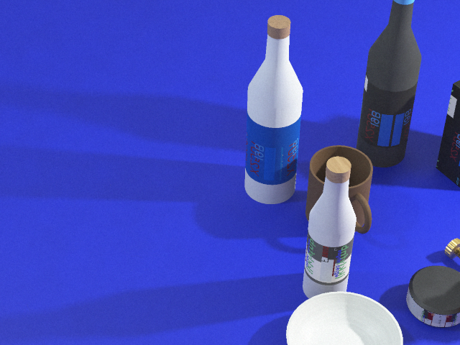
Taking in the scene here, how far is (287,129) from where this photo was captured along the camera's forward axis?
147.1 cm

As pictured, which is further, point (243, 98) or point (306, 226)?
point (243, 98)

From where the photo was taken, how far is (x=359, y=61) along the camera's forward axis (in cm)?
181.7

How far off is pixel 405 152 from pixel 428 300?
31.5 centimetres

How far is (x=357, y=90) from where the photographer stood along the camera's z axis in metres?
1.76

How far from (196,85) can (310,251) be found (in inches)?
19.09

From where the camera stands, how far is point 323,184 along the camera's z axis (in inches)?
57.70

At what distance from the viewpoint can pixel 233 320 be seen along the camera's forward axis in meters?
1.41

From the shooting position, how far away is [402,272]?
147.6cm

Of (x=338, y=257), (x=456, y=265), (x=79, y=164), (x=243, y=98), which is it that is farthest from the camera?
(x=243, y=98)

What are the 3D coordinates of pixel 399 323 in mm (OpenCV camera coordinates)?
(225, 200, 1412)

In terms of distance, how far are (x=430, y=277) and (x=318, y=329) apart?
0.17 metres

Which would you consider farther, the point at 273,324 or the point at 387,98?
the point at 387,98

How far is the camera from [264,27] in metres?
1.88

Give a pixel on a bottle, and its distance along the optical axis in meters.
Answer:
(330,233), 1.337 meters

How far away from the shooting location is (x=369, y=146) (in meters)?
1.61

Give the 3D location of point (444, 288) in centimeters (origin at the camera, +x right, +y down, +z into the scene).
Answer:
(28.4, 15.4, 141.0)

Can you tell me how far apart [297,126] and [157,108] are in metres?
0.32
